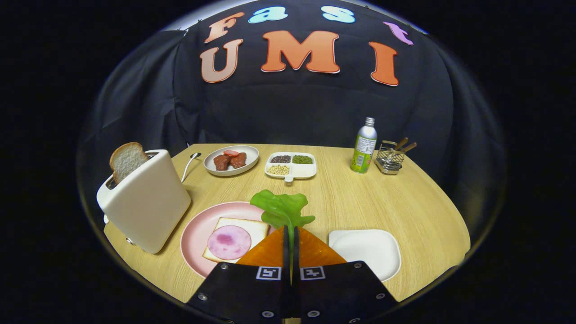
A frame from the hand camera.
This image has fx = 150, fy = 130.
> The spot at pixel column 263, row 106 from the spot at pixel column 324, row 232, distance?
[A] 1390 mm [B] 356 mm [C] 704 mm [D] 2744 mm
C
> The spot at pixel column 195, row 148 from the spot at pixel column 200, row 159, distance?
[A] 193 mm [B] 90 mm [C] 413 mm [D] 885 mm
A
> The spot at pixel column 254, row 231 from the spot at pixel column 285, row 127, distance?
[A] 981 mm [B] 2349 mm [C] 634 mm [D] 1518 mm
C
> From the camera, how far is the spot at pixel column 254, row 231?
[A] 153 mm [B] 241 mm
B
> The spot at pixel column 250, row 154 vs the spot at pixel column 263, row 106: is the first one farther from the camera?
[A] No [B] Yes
A
